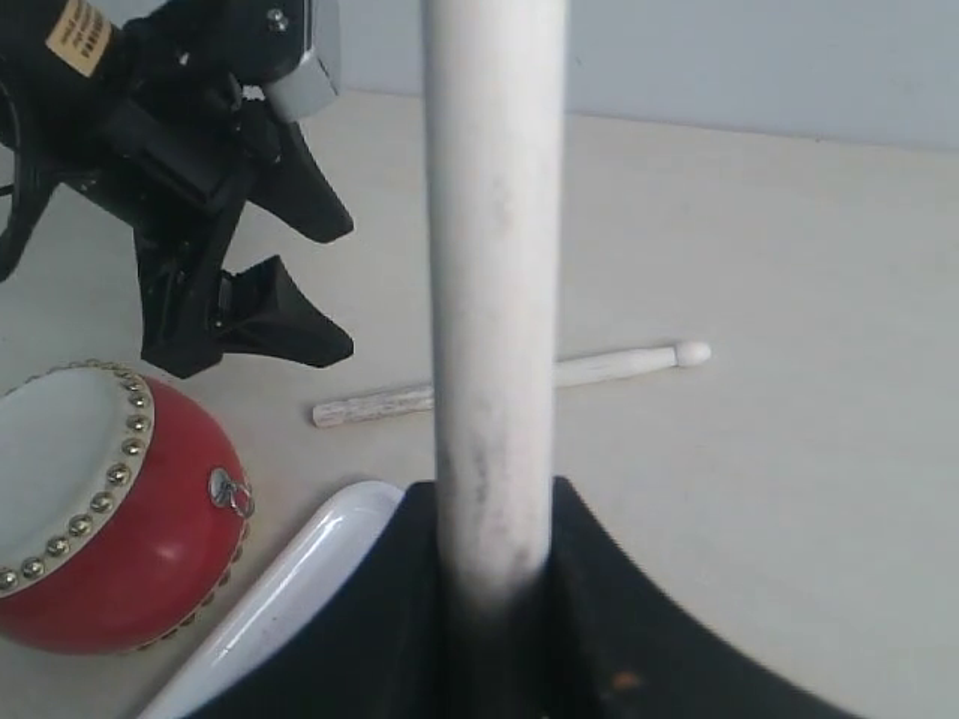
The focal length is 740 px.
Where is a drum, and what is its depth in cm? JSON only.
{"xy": [128, 501], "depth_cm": 32.5}
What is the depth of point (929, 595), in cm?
29.6
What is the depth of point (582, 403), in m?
0.40
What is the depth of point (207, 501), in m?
0.36
